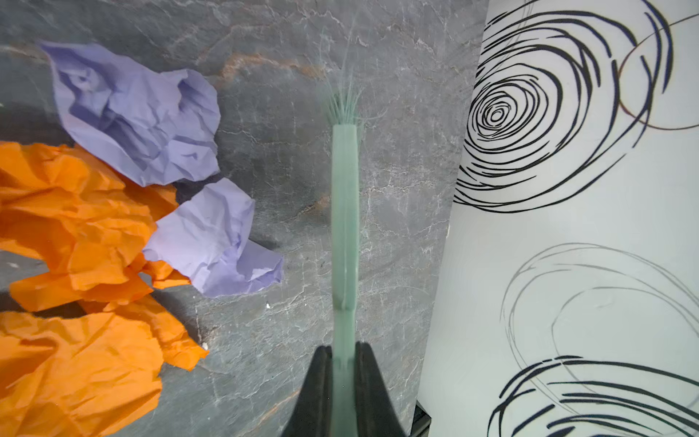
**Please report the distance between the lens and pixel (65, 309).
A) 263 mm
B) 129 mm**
B

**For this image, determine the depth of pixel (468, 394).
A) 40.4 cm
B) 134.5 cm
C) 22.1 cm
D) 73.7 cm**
A

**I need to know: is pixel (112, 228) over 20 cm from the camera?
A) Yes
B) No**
B

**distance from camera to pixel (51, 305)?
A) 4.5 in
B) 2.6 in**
A

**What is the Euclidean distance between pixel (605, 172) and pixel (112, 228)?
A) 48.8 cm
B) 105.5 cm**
A

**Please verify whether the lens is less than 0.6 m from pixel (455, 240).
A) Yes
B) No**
A

